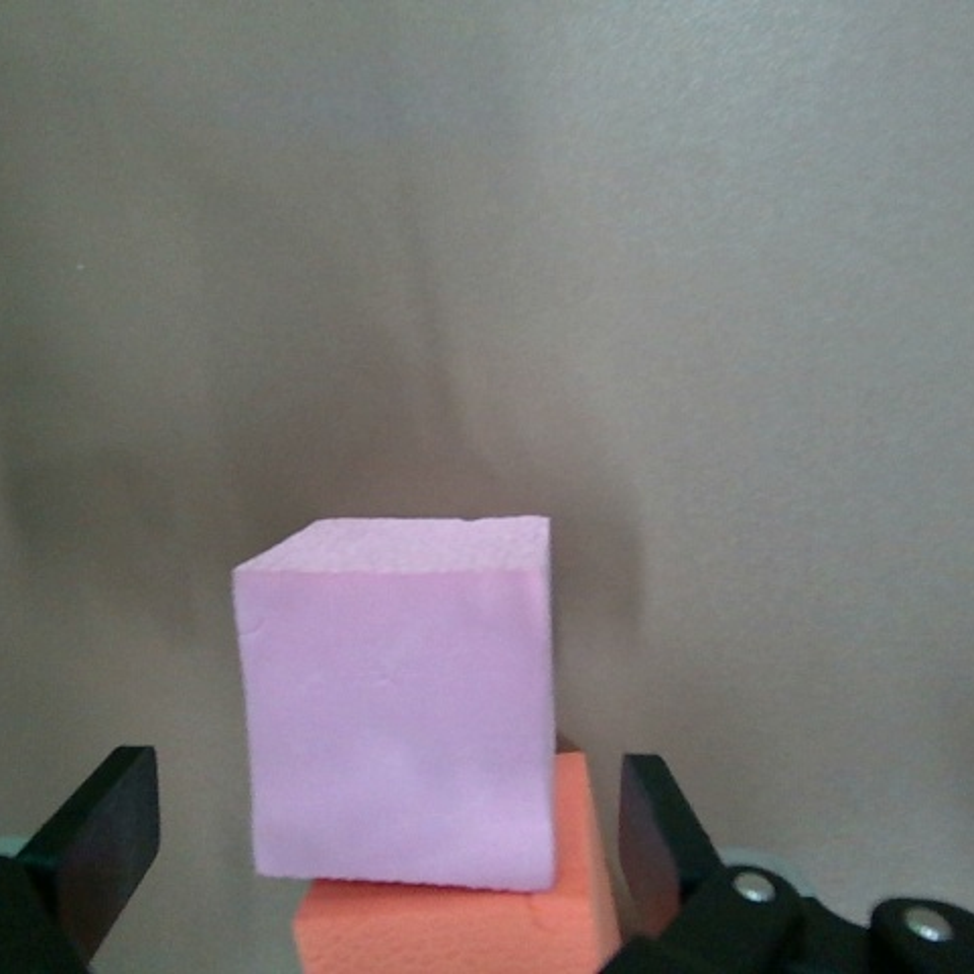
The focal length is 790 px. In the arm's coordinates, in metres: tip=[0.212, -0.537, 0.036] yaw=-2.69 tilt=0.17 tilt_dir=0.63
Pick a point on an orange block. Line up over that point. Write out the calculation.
Orange block: pixel (356, 928)
Spot straight below the gripper: (391, 793)
Error right in the picture: about -0.004 m
Error up in the picture: about -0.019 m
Picture right, in the arm's axes = (cos(yaw), sin(yaw)) = (cos(-2.69), sin(-2.69)) = (-0.900, -0.436)
Picture up, in the arm's axes = (-sin(yaw), cos(yaw)) = (0.436, -0.900)
Move = error right * picture right + error up * picture up = -0.004 * (-0.900, -0.436) + (-0.019) * (0.436, -0.900) = (-0.005, 0.019) m
Goal = tip + move = (0.212, -0.537) + (-0.005, 0.019) = (0.207, -0.518) m
Length of the move = sqrt((-0.005)^2 + 0.019^2) = 0.01965 m
Lined up already (within 0.02 m)? 0.01965 < 0.02, so yes
